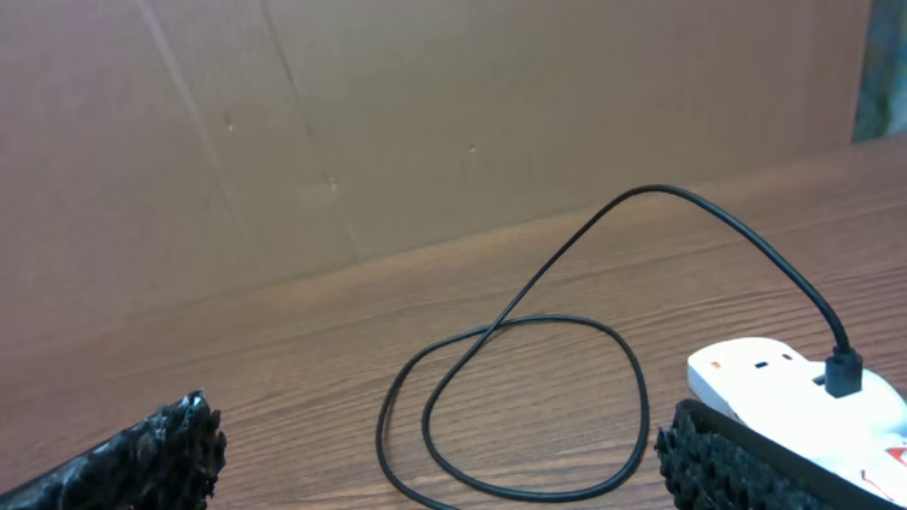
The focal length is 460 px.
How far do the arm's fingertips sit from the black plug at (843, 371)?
9 inches.
